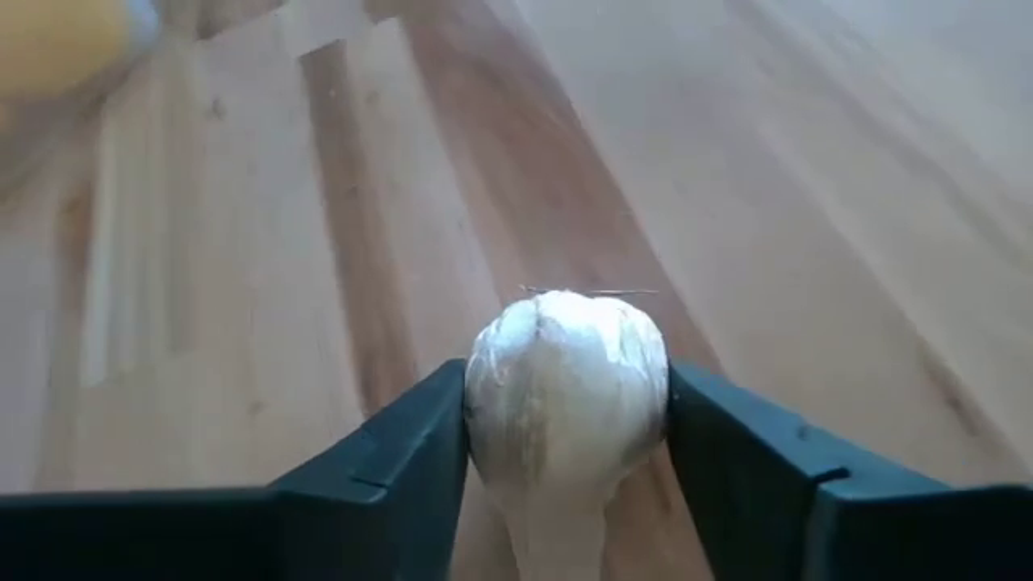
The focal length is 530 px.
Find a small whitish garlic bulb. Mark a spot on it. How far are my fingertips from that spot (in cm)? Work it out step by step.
Where the fingertips would meet: at (577, 380), depth ≈ 10.9 cm
Small whitish garlic bulb: at (568, 360), depth ≈ 8.8 cm
Forward = object depth - fingertip depth = 8.8 - 10.9 = -2.1 cm
Right of the fingertips ≈ -0.3 cm
Down from the fingertips ≈ -0.7 cm
Total distance = √(forward² + right² + down²) = √((-2.1)² + (-0.3)² + (-0.7)²) = 2.2 cm
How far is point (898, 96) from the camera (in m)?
0.14
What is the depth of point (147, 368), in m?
0.16
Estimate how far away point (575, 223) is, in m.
0.15
